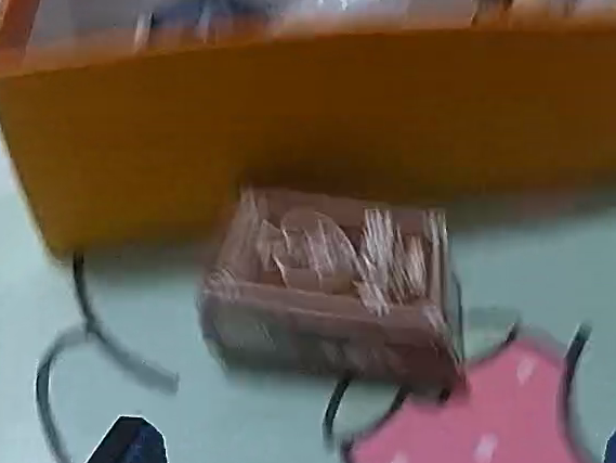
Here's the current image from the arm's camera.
### Using the orange box near 128,144 as the anchor, say whether the brown card box near 332,285 is right or left of it in the image.
[A] left
[B] right
B

### Considering only width, is the brown card box near 332,285 narrow enough to pass between fingers opened to 10 cm?
[A] No
[B] Yes
B

### Using the brown card box near 332,285 as the anchor, which vertical direction in the image is the orange box near 128,144? Pick up or down.
[A] up
[B] down
A

